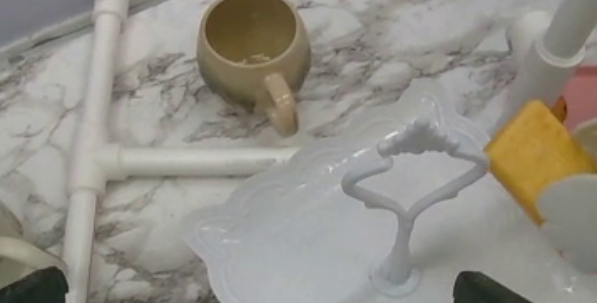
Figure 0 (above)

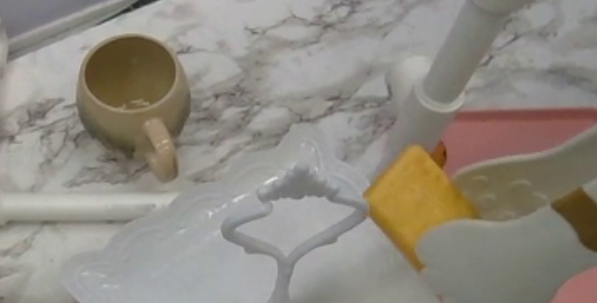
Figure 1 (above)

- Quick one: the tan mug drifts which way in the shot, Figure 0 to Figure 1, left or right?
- Left
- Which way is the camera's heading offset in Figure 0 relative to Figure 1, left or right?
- Left
